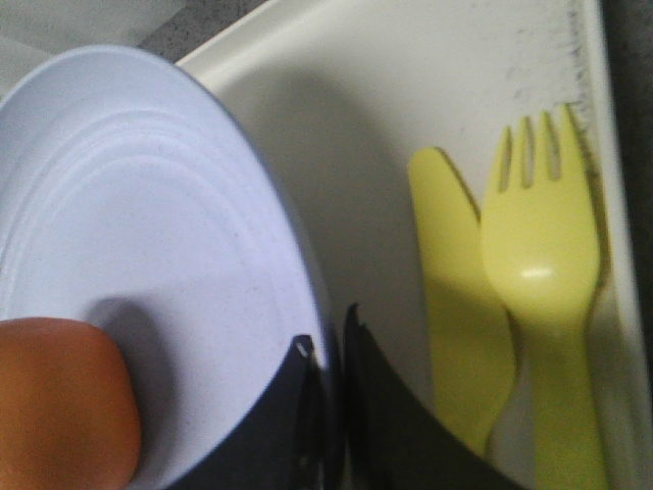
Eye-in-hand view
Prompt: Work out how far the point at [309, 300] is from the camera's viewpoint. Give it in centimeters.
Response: 9.8 cm

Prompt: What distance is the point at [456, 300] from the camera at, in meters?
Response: 0.129 m

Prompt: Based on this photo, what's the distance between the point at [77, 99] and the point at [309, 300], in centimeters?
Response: 12.4 cm

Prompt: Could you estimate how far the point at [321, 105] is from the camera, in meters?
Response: 0.186 m

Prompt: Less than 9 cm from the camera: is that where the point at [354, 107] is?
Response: no

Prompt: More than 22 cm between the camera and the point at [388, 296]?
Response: no

